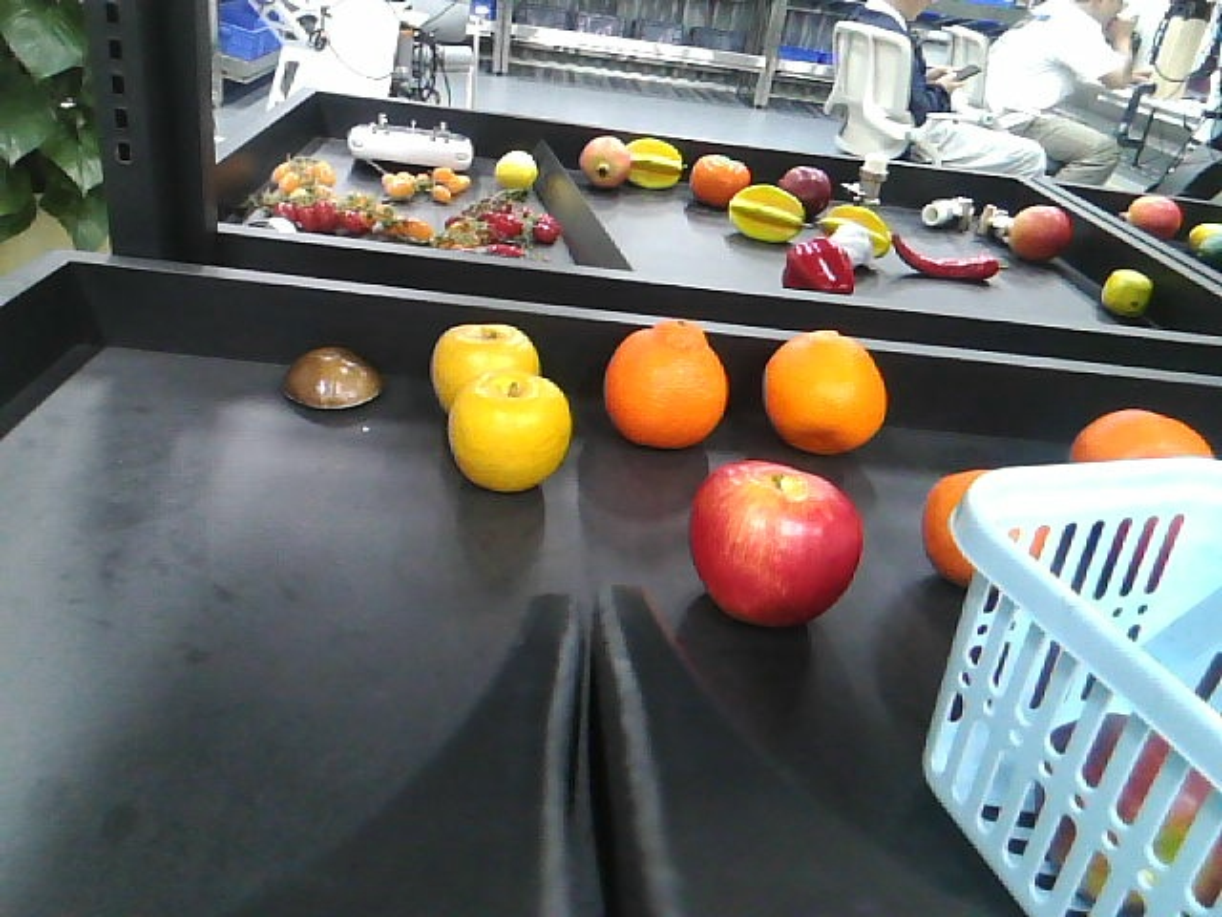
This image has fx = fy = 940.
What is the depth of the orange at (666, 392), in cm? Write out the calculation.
Physical span ≈ 9.5 cm
Edge pixels: (636, 331), (692, 444)
Apparent span = √((692 − 636)² + (444 − 331)²) = 126 px
Distance from the camera = focal length × physical span / apparent span = 940 × 9.5 / 126 = 70.9 cm
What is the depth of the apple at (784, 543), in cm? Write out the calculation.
Physical span ≈ 9.4 cm
Edge pixels: (690, 543), (862, 543)
Apparent span = 862 − 690 = 172 px
Distance from the camera = focal length × physical span / apparent span = 940 × 9.4 / 172 = 51.4 cm
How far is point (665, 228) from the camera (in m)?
1.283
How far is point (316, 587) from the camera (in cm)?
51.5
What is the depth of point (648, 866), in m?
0.064
